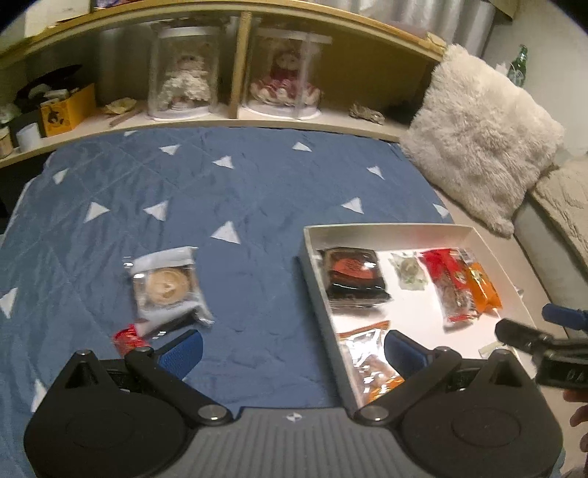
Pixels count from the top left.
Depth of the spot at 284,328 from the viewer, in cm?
Somewhere near 29.7cm.
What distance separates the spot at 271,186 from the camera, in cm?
Close to 42.2cm.
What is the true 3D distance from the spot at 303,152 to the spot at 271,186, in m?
The distance is about 0.133m.
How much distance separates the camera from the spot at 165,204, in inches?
Close to 13.8in.
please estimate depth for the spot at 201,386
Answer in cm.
Depth: 23.4cm.
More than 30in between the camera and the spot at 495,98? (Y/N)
N.
